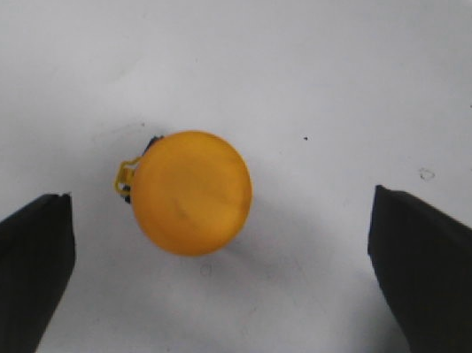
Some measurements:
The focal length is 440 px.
Query: Current distance from fingertips to the yellow button in inches? Roughly is fine. Digits only.
Result: 1
